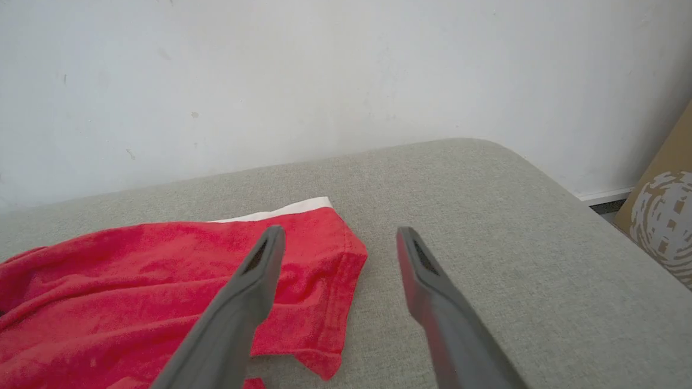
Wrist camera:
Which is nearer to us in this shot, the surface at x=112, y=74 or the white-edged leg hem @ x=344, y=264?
white-edged leg hem @ x=344, y=264

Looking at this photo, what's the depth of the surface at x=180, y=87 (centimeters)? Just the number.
41.2

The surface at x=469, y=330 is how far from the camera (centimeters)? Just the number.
6.9

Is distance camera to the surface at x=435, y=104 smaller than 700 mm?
Yes

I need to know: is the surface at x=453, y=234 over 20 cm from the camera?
Yes

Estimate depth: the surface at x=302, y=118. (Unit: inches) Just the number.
18.4

